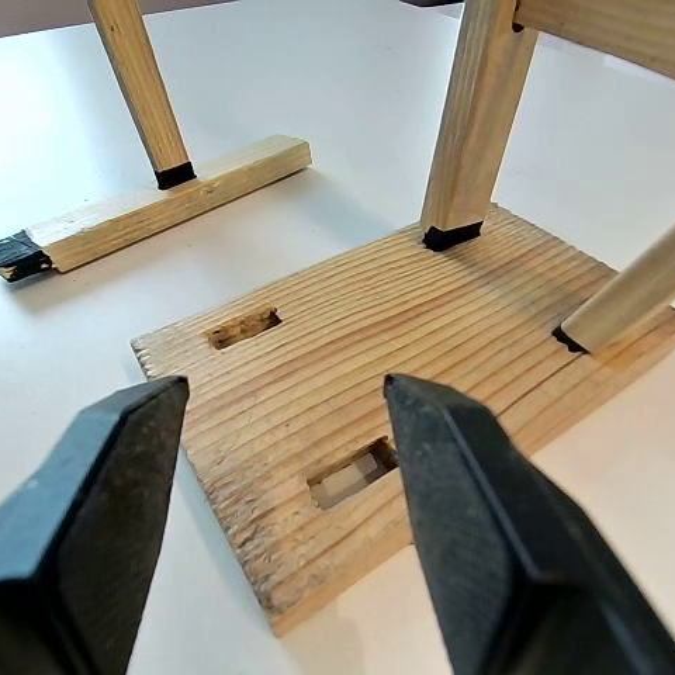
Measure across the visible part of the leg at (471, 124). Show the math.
True span ≈ 3.2 cm
Edges: (441, 118), (507, 132)
Apparent span = sqrt((507 - 441)^2 + (132 - 118)^2) = 67 px
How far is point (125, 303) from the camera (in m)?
0.25
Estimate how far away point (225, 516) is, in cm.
14.2
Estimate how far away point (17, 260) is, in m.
0.24
